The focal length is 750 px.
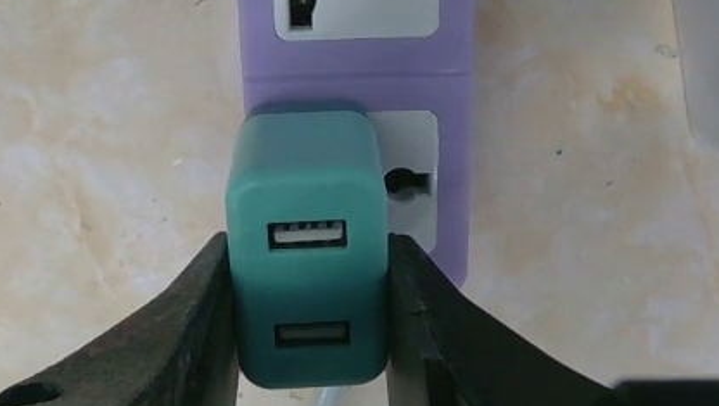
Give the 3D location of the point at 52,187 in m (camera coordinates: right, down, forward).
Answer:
(-0.080, -0.004, 0.192)

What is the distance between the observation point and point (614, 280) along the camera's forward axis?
0.211 metres

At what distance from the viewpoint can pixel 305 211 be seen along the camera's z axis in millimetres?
119

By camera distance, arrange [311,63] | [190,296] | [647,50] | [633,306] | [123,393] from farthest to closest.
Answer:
[633,306] → [647,50] → [311,63] → [190,296] → [123,393]

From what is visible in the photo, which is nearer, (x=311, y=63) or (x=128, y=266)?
(x=311, y=63)

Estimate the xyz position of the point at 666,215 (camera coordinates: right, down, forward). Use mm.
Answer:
(83, 3, 204)

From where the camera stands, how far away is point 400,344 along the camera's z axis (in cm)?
10.6

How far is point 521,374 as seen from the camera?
81 millimetres

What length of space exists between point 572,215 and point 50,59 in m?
0.141

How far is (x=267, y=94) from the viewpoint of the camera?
0.152 metres

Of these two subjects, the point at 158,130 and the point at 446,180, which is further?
the point at 158,130

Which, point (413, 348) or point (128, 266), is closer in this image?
point (413, 348)

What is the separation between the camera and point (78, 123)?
18.6cm

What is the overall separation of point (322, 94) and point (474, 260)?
0.076 metres

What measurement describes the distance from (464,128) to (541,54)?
4.2 cm

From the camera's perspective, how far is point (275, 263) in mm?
122

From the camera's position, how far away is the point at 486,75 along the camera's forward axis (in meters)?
0.187

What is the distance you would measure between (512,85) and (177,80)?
84mm

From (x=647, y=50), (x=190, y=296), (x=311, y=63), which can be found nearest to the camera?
(x=190, y=296)

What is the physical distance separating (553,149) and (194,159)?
3.67 inches

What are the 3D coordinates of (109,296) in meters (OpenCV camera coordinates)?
(-0.068, 0.025, 0.205)

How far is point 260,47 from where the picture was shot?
0.149 metres

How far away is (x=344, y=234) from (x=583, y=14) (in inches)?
3.85
